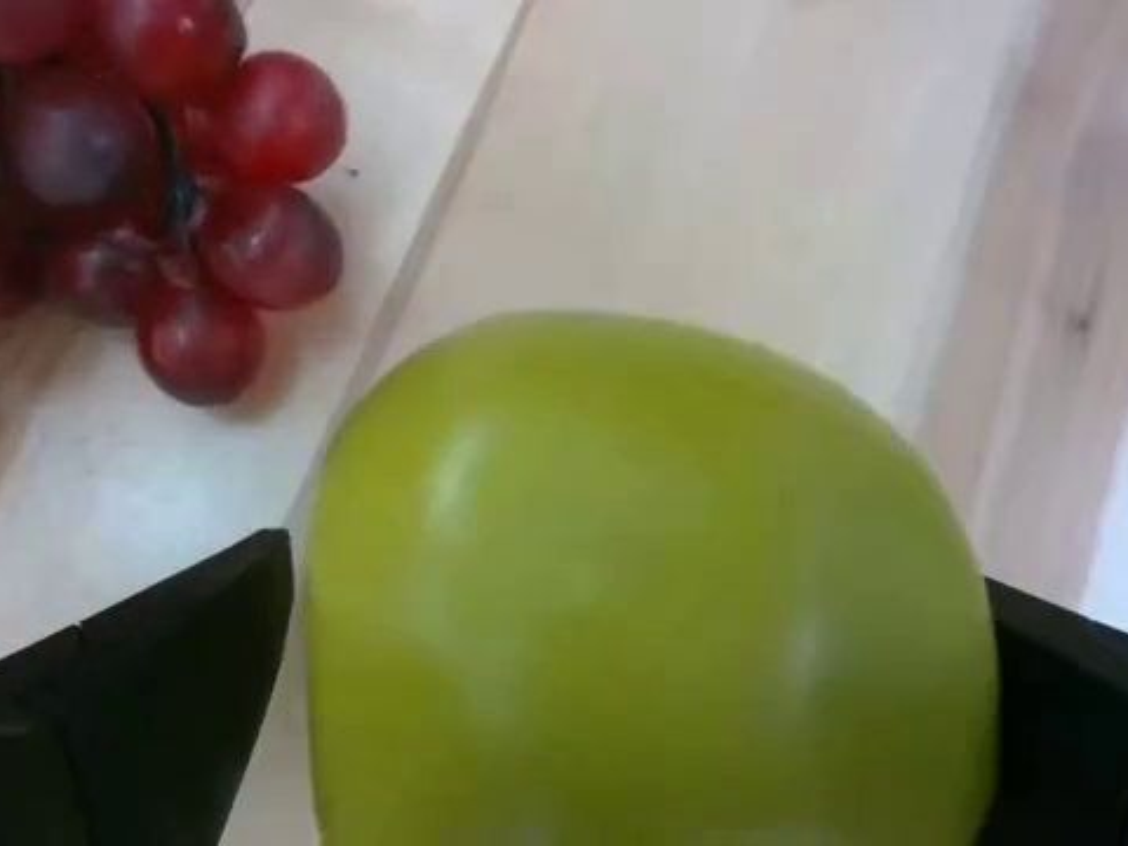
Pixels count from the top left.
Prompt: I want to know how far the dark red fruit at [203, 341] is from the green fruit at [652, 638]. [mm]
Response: 75 mm

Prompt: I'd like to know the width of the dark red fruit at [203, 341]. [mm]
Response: 17 mm

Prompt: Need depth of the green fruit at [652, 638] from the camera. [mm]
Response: 64 mm

